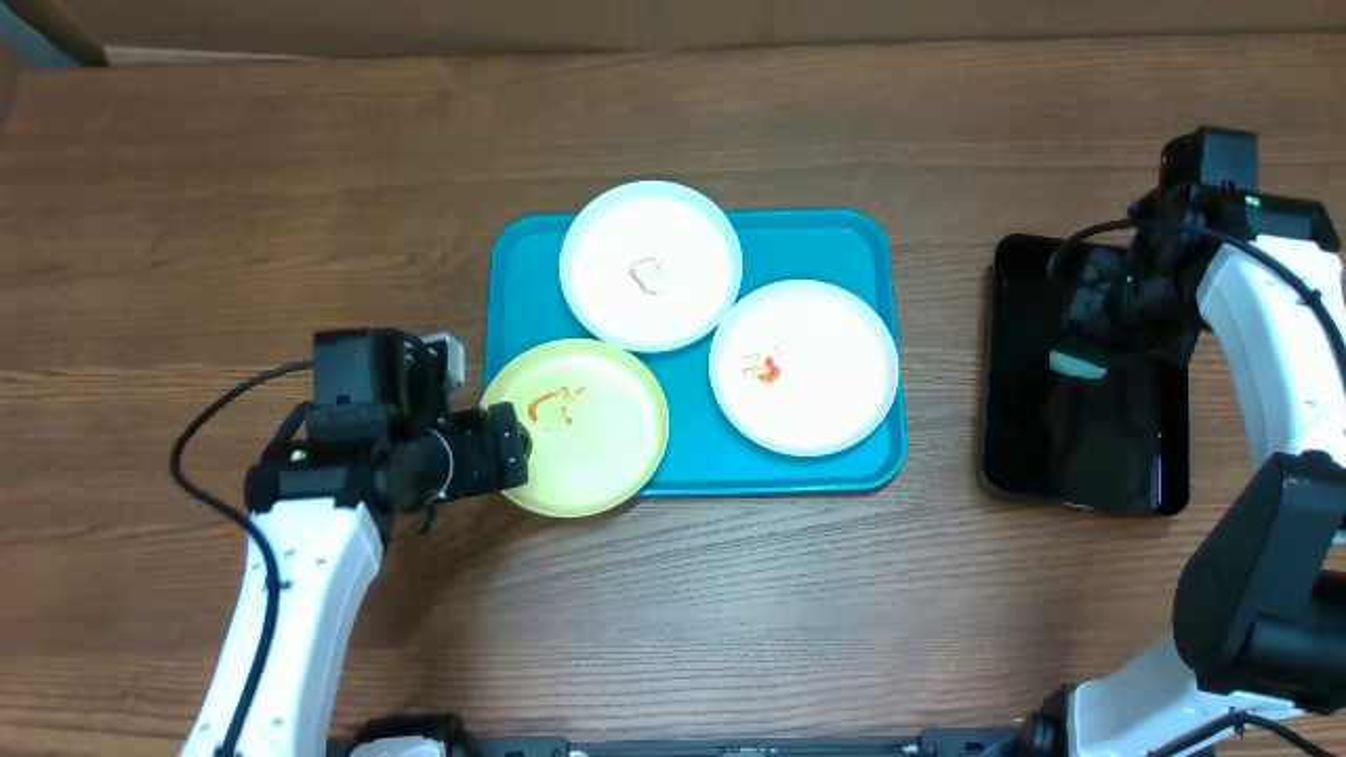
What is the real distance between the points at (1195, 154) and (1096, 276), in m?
0.123
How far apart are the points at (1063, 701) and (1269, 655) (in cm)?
25.7
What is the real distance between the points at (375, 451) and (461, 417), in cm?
16.1
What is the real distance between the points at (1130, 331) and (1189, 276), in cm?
13.9
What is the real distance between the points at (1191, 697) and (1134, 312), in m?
0.305
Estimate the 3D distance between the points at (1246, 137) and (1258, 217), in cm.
10.9
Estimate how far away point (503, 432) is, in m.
0.746
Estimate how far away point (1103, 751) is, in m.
0.634
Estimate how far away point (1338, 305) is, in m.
0.530
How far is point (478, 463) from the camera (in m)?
0.729
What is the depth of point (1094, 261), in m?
0.769
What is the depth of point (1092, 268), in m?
0.768
